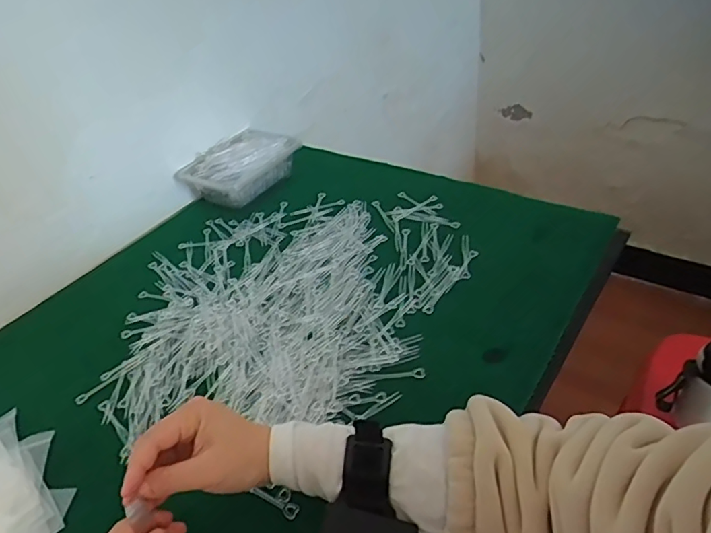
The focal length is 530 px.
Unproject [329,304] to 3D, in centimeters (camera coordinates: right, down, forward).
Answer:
(-3.1, 4.5, 62.2)

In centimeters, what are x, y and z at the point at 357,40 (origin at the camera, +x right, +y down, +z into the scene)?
(0.3, -45.6, 105.9)

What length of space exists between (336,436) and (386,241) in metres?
0.342

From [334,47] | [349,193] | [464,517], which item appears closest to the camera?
[464,517]

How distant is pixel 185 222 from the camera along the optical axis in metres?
0.814

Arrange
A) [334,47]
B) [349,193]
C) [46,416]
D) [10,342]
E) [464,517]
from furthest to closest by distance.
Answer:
[334,47], [349,193], [10,342], [46,416], [464,517]

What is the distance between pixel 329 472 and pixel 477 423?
0.118 metres

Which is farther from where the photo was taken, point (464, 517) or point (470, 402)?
point (470, 402)

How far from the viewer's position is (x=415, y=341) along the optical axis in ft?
1.867

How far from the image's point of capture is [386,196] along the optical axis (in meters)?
0.799

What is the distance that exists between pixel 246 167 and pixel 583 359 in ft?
3.748

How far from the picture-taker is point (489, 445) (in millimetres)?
380

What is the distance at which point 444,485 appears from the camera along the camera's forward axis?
14.74 inches

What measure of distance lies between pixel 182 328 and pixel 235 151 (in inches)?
13.00

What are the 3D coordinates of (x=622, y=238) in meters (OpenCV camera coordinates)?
(0.347, -0.036, 0.683)

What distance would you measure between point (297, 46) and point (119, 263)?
0.589m

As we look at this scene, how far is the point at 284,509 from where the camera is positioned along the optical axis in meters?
0.448

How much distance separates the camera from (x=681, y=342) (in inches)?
35.57

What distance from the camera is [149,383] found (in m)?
0.565

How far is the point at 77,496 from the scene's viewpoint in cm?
47.3

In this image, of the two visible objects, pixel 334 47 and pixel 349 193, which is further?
pixel 334 47

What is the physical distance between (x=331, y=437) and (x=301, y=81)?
88.5cm

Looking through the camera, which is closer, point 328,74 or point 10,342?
point 10,342
